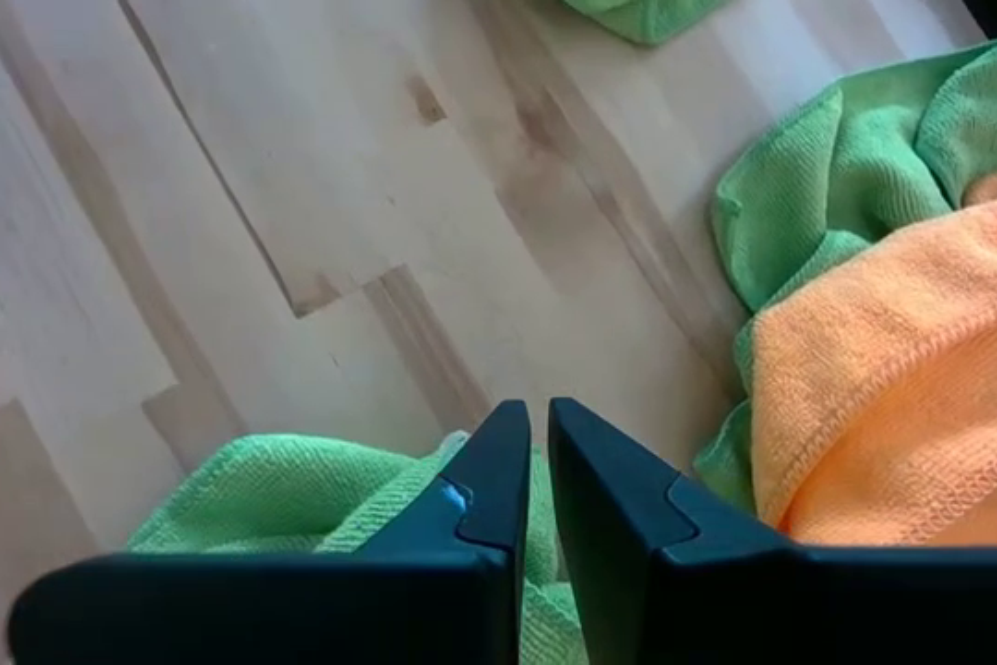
### Which of the image's two halves, right or left, should you print if you want the part of the orange towel at pixel <922, 422> out of the print?
left

### Suppose the image is cut in two down the middle and only the right piece is saved. Is the part of the orange towel at pixel <922, 422> in the saved piece?
yes

